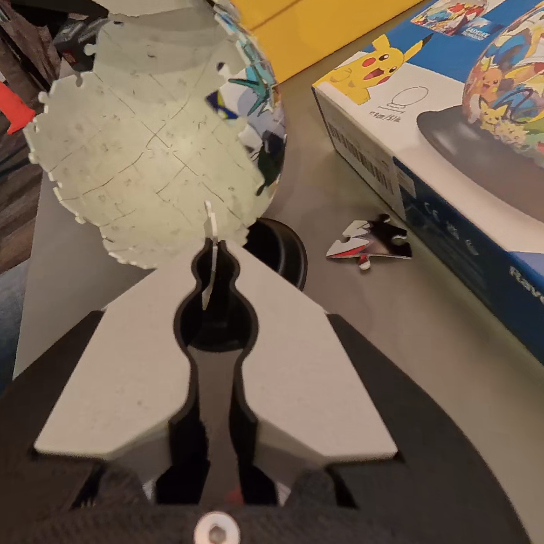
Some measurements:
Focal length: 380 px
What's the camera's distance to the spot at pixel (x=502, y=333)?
0.159 m
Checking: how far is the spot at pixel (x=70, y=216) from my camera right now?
0.346 m
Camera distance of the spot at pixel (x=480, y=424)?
0.144 m
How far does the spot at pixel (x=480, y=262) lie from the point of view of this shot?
0.146 m
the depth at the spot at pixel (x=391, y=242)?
0.195 m
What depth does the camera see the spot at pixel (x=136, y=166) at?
0.196 m
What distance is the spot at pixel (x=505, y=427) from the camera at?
0.142 m
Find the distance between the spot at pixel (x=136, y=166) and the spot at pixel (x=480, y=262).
0.164 m
